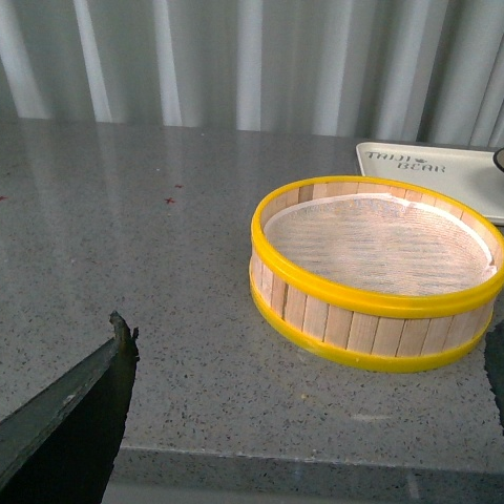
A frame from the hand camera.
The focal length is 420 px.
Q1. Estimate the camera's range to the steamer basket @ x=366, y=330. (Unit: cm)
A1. Roughly 28.5cm

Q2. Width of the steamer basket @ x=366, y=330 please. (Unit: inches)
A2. Roughly 7.2in

